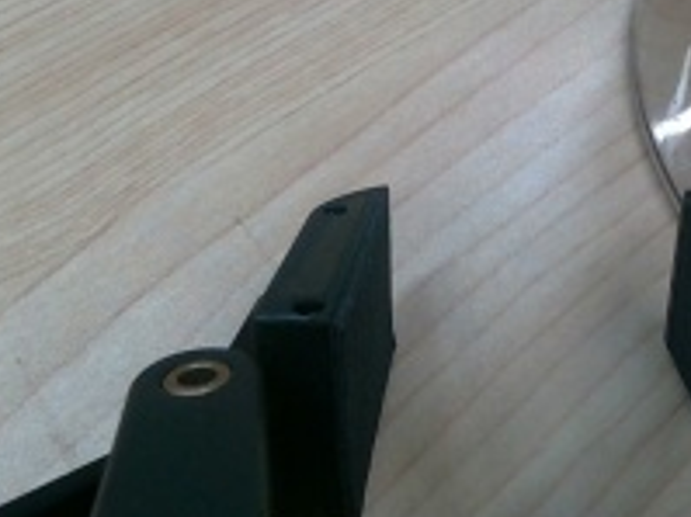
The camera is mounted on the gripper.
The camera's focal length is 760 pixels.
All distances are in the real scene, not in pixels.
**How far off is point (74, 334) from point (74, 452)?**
1.7 centimeters

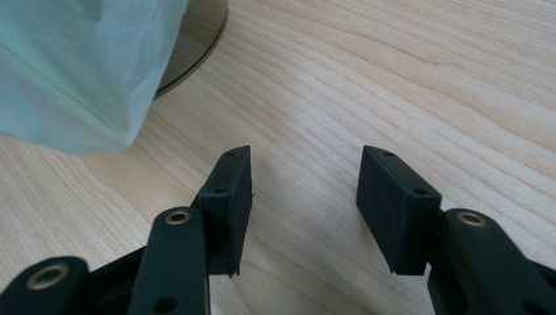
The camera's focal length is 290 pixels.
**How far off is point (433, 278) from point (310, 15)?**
14.6 centimeters

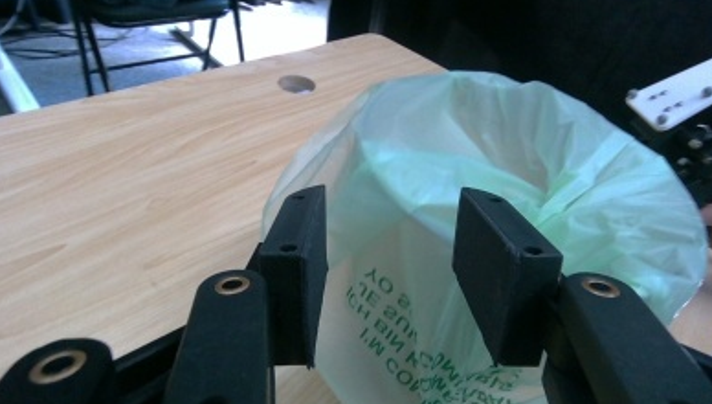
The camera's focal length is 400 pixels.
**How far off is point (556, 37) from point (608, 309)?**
143.6 centimeters

